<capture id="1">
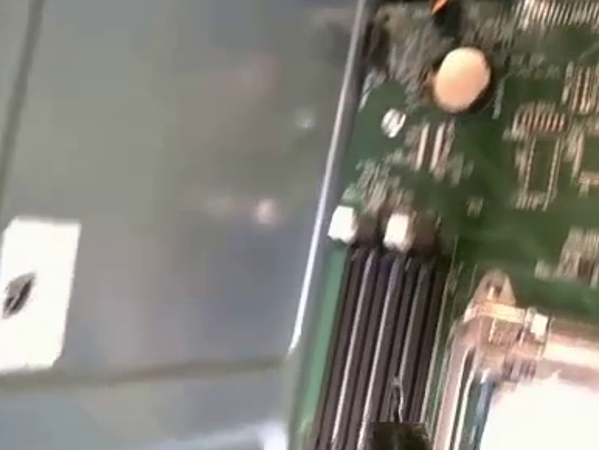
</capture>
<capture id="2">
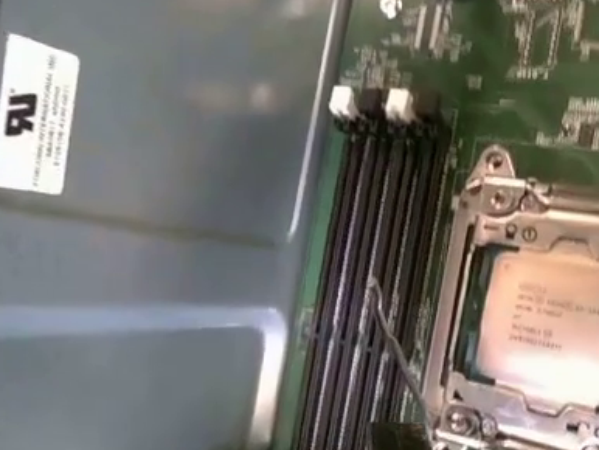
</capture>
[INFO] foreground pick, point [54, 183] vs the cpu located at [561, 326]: point [54, 183]
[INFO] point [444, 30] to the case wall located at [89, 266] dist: 5.3 in
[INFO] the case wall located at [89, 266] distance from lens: 5.7 in
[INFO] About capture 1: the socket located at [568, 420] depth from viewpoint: 6.4 in
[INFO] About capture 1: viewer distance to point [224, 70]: 6.7 in
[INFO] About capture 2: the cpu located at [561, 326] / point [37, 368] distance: 5.3 in
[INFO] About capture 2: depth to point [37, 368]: 5.6 in
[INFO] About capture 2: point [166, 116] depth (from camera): 6.3 in
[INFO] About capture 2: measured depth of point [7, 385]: 5.3 in
